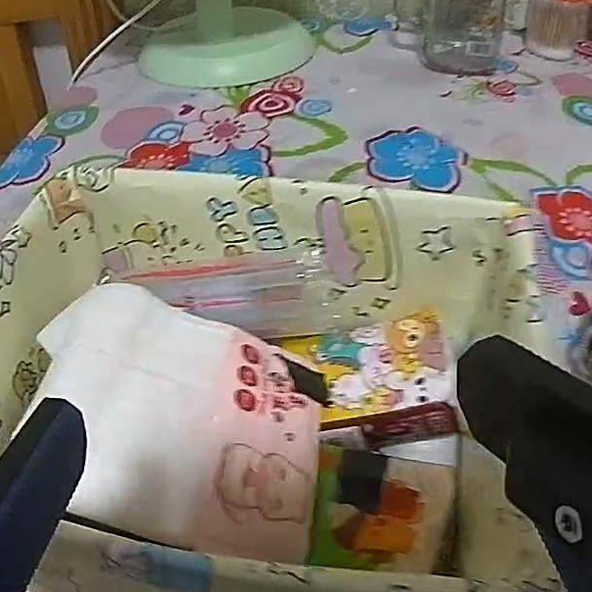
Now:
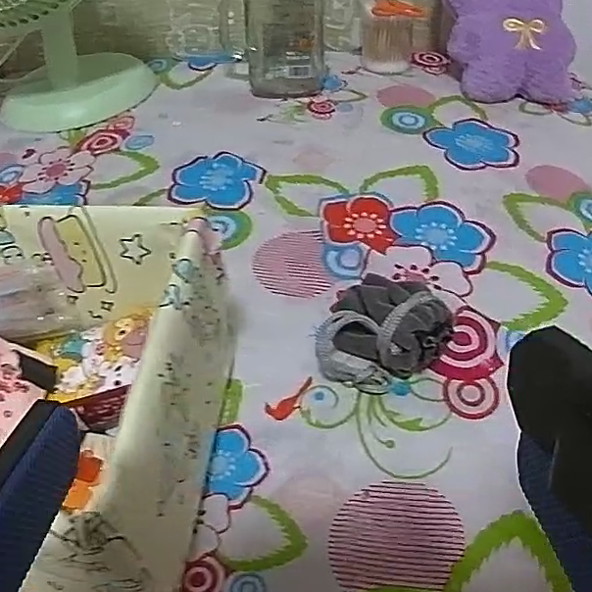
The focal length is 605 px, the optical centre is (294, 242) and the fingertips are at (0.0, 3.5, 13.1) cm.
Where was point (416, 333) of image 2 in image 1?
out of view
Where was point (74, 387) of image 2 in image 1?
[359, 401]
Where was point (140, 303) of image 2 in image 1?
[425, 302]
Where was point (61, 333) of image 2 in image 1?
[322, 333]
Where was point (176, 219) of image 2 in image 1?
[494, 213]
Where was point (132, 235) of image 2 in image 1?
[439, 228]
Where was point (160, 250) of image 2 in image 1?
[465, 246]
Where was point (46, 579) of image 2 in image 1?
out of view
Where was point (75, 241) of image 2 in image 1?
[364, 228]
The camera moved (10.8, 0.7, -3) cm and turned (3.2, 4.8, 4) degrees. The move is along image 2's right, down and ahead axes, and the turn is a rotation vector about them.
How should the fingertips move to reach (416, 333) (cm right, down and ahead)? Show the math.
In image 1: out of view, so can't triangulate
Depth by eye ≈ 28.7 cm
Right of the camera = (x - centre x) · depth / focal length = (416 - 294) · 28.7 / 605 = 5.8 cm
Down from the camera = (y - centre y) · depth / focal length = (333 - 242) · 28.7 / 605 = 4.3 cm
Offset = (right, down, depth) - fingertips = (5.8, 4.3, 28.7) - (0.0, 3.5, 13.1) = (5.8, 0.8, 15.6) cm
If I closed now, would that point be between the fingertips? no
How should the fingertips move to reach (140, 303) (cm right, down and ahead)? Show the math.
In image 1: (425, 302)
Lens distortion: small
Without the rotation = (425, 302) rotated by (-3.2, -4.8, -4) degrees = (378, 328)
Shift in x = 378 - 140 = 238 px
Pixels from centre = 378 - 294 = 84 px
Depth = (focal length · move right - pixels from centre · move ahead) / shift = (605 · 10.8 - 84 · (-3)) / 238 = (6534 - (-252)) / 238 = 6786 / 238 = 28.5 cm
Right of the camera = (x - centre x) · depth / focal length = (140 - 294) · 28.5 / 605 = -7.3 cm
Down from the camera = (y - centre y) · depth / focal length = (303 - 242) · 28.5 / 605 = 2.9 cm
Offset = (right, down, depth) - fingertips = (-7.3, 2.9, 28.5) - (0.0, 3.5, 13.1) = (-7.3, -0.6, 15.4) cm
If I closed now, would that point be between the fingertips? no
